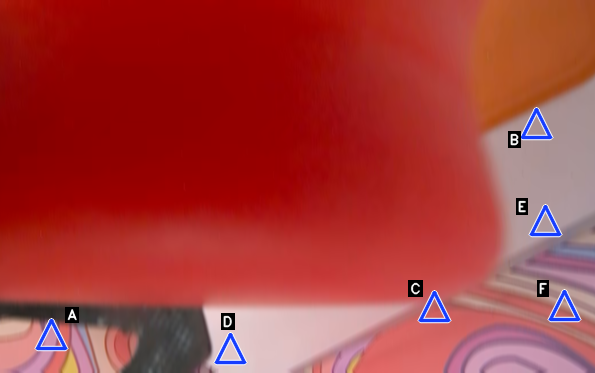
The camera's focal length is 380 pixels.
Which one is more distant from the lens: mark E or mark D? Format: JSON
{"value": "mark D"}
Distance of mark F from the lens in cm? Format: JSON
{"value_cm": 49}
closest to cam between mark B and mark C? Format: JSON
{"value": "mark B"}
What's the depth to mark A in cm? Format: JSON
{"value_cm": 54}
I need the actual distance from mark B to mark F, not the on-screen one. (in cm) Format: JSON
{"value_cm": 20}
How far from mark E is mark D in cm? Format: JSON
{"value_cm": 46}
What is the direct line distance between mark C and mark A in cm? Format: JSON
{"value_cm": 58}
